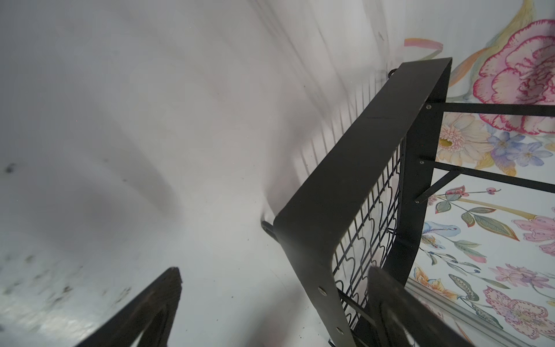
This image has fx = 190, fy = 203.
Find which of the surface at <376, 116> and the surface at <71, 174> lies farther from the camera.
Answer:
the surface at <376, 116>
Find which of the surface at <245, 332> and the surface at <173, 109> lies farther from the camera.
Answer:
the surface at <245, 332>
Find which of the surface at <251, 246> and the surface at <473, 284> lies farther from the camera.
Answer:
the surface at <473, 284>
